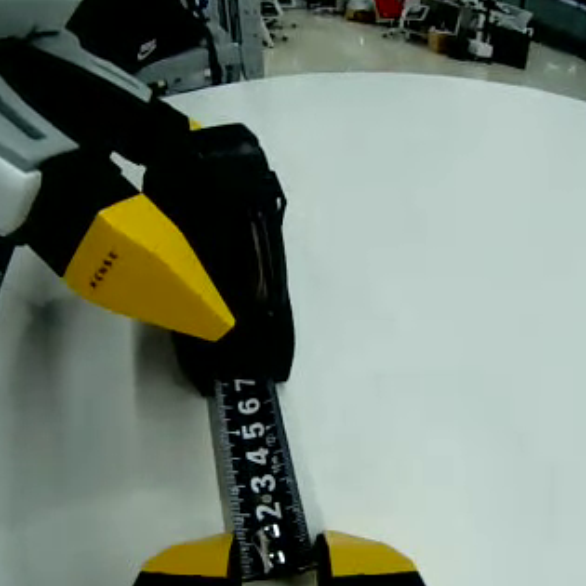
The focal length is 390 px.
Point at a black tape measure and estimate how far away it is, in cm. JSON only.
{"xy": [265, 512], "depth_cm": 11.6}
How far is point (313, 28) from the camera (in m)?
3.51
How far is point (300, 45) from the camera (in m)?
2.98
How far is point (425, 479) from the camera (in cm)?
13.5
